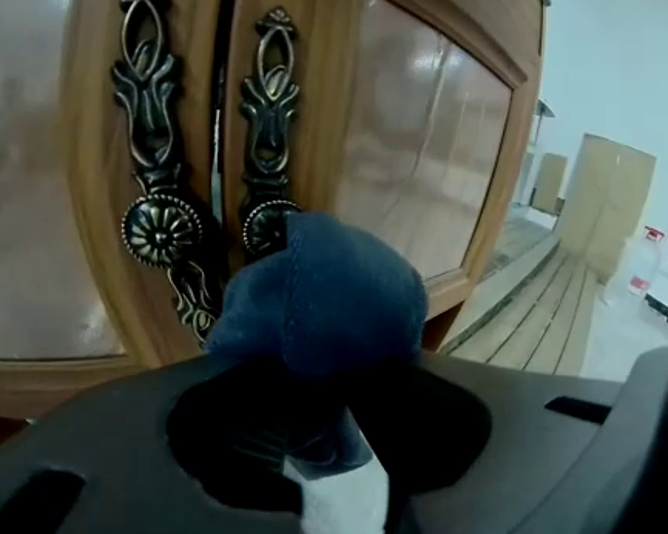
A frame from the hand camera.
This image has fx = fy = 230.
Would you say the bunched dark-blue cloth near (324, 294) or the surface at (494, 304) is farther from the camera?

The surface at (494, 304), it's more distant.

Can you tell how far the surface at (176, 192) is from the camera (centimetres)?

That's 7.1 cm.

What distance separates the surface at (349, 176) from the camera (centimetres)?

Its depth is about 10.5 cm.

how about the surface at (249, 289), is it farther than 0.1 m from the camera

No.

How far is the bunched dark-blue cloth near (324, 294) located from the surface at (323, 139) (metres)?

About 0.060 m, straight-line.

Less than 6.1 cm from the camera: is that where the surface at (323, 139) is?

No.

